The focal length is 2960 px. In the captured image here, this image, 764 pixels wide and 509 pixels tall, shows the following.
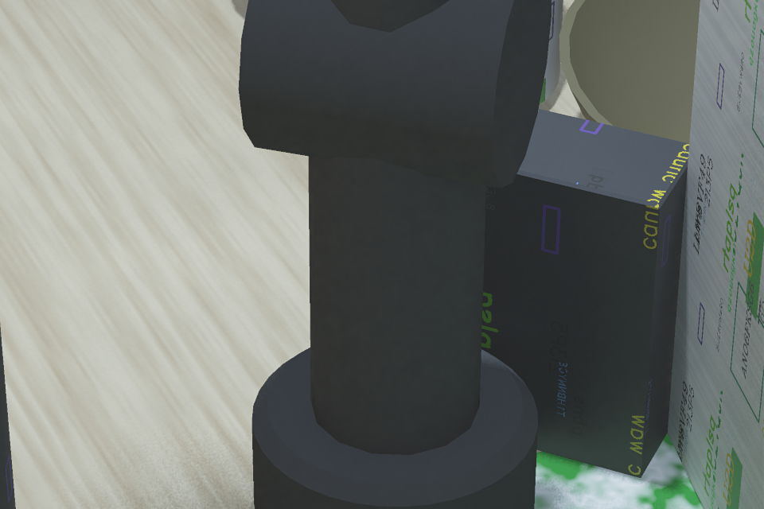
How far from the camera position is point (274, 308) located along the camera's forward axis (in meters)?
0.85

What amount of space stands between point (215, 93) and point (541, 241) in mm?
219

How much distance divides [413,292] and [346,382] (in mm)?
34

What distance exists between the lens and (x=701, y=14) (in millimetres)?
720

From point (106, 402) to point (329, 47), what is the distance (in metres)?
0.18

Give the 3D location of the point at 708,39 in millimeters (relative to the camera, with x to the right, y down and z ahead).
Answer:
(79, -52, 717)

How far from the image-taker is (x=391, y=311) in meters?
0.71

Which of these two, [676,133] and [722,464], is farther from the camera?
[676,133]

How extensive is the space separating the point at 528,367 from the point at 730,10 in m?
0.12

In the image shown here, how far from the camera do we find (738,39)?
693mm

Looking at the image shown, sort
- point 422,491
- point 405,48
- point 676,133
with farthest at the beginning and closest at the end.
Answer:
point 676,133 > point 422,491 > point 405,48

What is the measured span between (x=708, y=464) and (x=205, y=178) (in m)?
0.21

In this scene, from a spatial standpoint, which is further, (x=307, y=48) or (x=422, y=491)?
(x=422, y=491)

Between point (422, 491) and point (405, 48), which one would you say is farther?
point (422, 491)

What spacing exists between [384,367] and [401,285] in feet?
0.08

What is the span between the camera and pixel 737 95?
27.55 inches

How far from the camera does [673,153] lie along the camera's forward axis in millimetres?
750

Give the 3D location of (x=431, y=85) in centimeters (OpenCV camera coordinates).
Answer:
(1.1, -3.8, 66.2)

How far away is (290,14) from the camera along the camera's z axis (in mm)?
669

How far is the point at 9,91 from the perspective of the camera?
3.099 ft

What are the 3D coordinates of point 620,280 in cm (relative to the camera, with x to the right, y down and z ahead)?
(6.0, 0.7, 74.8)

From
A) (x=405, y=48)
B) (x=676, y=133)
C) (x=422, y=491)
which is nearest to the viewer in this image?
(x=405, y=48)

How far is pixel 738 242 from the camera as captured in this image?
712mm
